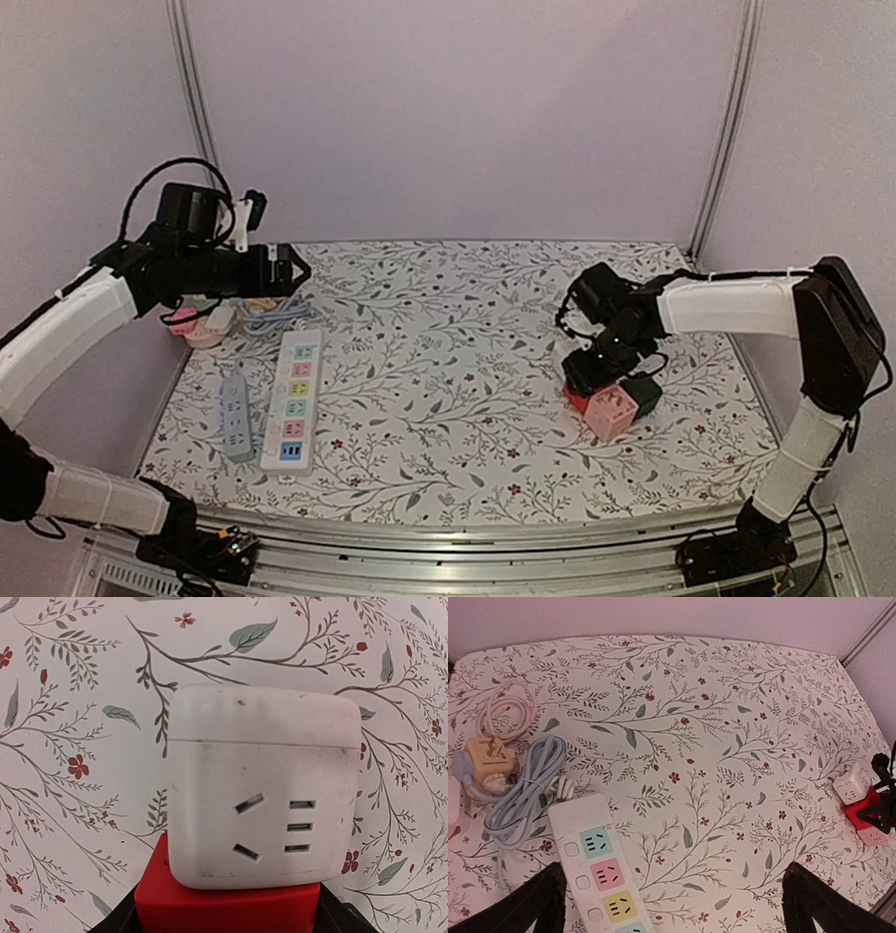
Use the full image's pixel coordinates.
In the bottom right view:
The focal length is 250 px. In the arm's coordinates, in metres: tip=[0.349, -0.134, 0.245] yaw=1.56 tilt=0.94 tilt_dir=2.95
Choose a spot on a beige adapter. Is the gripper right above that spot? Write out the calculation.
Beige adapter: at (489, 762)
Spot straight below the gripper: (629, 875)
Error right in the picture ≈ -0.187 m
Error up in the picture ≈ 0.107 m
Picture right, in the arm's axes = (cos(yaw), sin(yaw)) = (cos(1.56), sin(1.56)) = (0.011, 1.000)
Picture up, in the arm's axes = (-sin(yaw), cos(yaw)) = (-1.000, 0.011)
Move = error right × picture right + error up × picture up = -0.187 × (0.011, 1.000) + 0.107 × (-1.000, 0.011) = (-0.109, -0.186) m
Target = tip + move = (0.349, -0.134) + (-0.109, -0.186) = (0.240, -0.320) m
Length of the move = √((-0.109)² + (-0.186)²) = 0.216 m
Lined up (within 0.02 m)? 0.216 ≥ 0.02, so no
